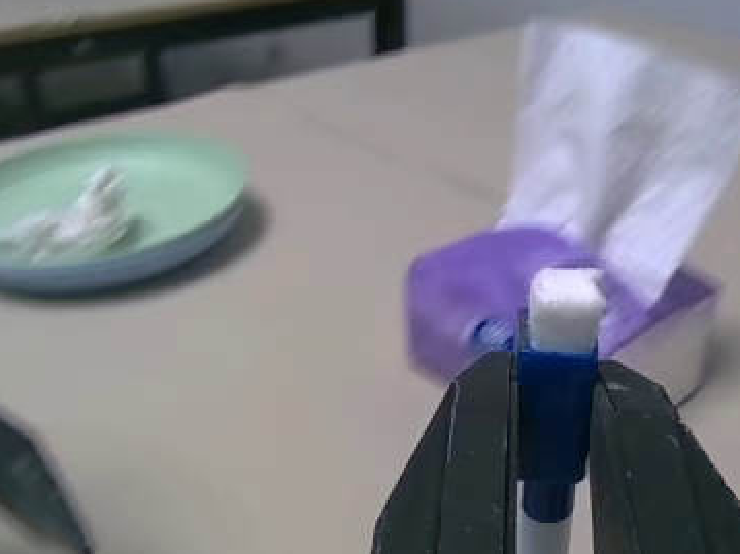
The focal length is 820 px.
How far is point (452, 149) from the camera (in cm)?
74.1
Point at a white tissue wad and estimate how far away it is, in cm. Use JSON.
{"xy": [631, 132], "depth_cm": 36.4}
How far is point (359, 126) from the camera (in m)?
0.79
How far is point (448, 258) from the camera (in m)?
0.41
